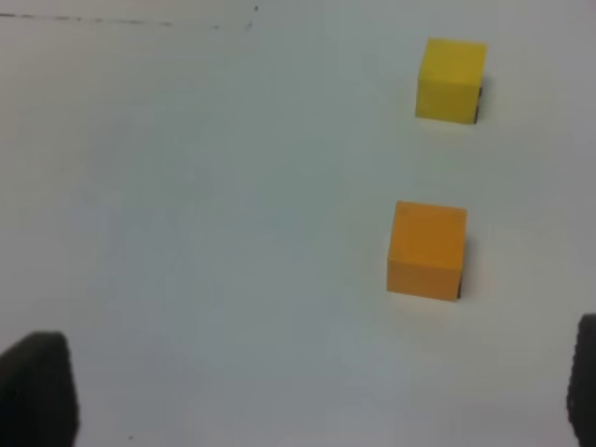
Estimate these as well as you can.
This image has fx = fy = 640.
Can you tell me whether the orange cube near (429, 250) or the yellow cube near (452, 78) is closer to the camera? The orange cube is nearer.
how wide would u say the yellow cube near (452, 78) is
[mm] The yellow cube near (452, 78): about 40 mm.
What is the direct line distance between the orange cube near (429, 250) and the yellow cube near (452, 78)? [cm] It's about 13.2 cm.
